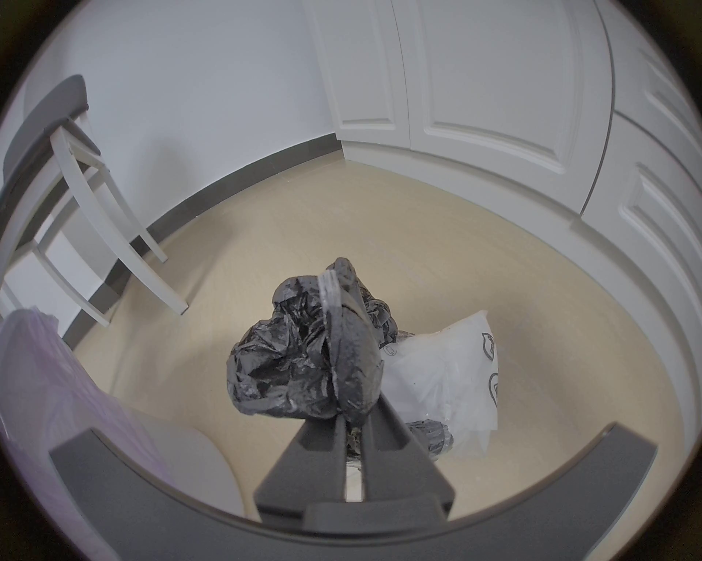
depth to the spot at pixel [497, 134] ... 22.3 centimeters
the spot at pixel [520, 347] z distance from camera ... 16.8 centimeters
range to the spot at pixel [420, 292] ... 24.7 centimeters
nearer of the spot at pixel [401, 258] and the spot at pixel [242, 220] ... the spot at pixel [401, 258]
